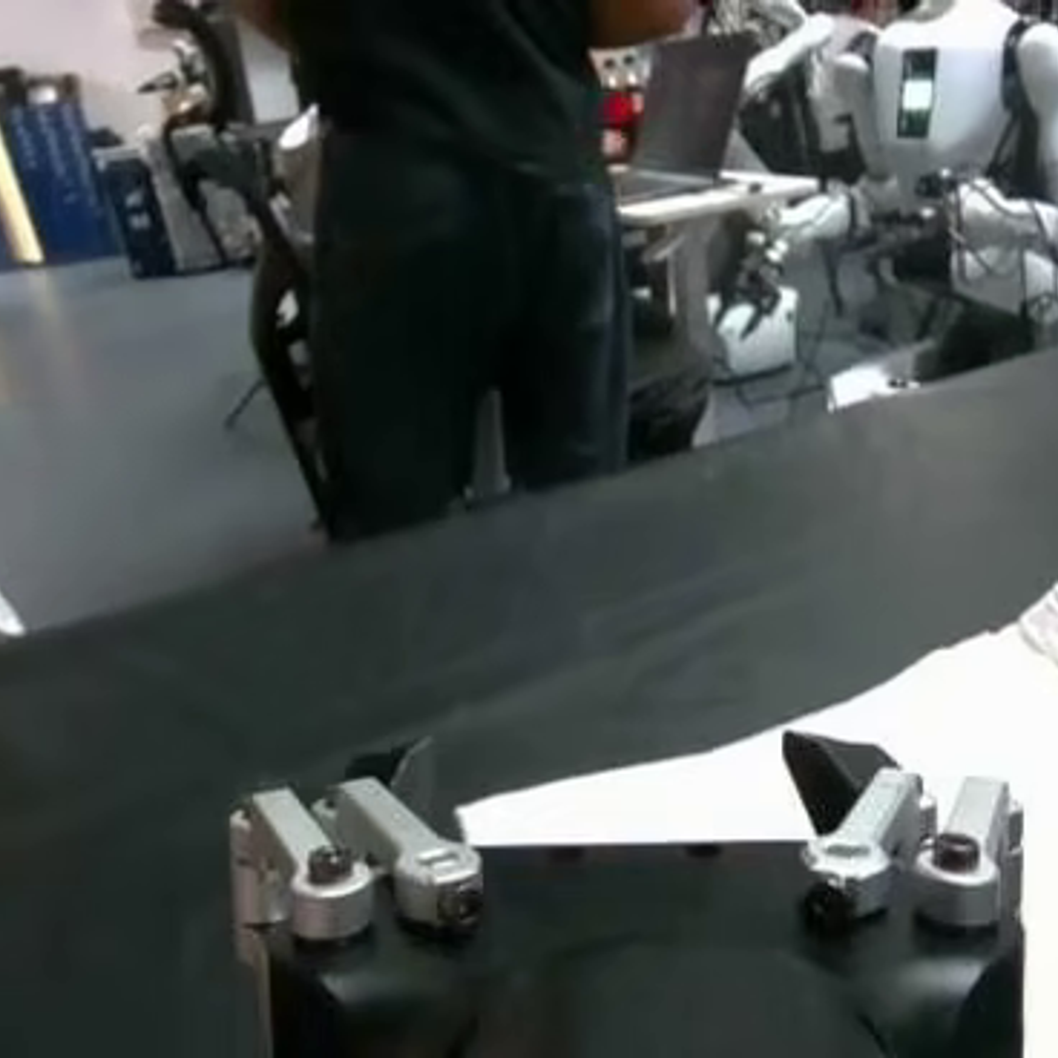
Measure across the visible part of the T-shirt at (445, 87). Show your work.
Physical size ≈ 31.2 cm
Endpoints: (309, 87), (596, 87)
Size in the image = 596 − 309 = 287 px
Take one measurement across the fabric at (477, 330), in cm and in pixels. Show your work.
Physical size ≈ 37.7 cm
Endpoints: (314, 330), (628, 330)
Size in the image = 628 − 314 = 314 px
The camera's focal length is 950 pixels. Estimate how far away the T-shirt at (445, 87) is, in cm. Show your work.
Distance from the camera = focal length × physical size ÷ size in the image = 950 × 31.2 ÷ 287 = 103.3 cm
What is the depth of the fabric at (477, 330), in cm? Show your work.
Distance from the camera = focal length × physical size ÷ size in the image = 950 × 37.7 ÷ 314 = 114.1 cm
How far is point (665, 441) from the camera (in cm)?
162.5
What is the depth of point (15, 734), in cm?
45.0
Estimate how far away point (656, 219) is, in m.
1.46
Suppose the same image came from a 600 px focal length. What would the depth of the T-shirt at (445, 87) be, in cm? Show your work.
Distance from the camera = focal length × physical size ÷ size in the image = 600 × 31.2 ÷ 287 = 65.2 cm
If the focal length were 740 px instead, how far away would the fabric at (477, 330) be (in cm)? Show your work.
Distance from the camera = focal length × physical size ÷ size in the image = 740 × 37.7 ÷ 314 = 88.8 cm
